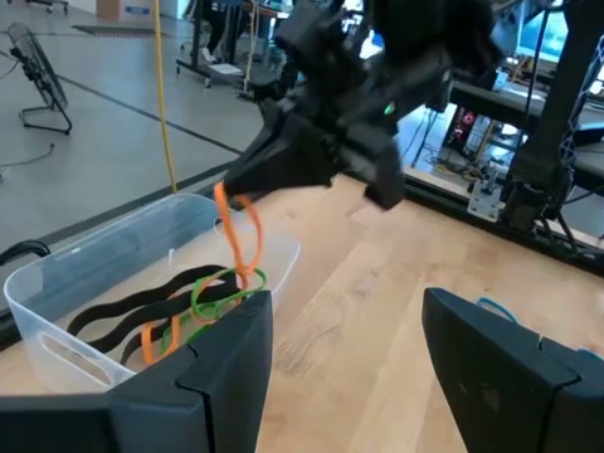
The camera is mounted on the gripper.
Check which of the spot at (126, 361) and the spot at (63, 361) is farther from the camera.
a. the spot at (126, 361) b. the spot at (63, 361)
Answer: a
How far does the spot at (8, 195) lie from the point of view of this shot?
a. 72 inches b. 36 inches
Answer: a
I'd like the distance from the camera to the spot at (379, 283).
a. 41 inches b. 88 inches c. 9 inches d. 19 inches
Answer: d
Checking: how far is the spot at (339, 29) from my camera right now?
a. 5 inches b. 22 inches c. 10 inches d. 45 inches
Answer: c
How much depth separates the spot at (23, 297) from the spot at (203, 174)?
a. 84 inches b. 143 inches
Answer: a
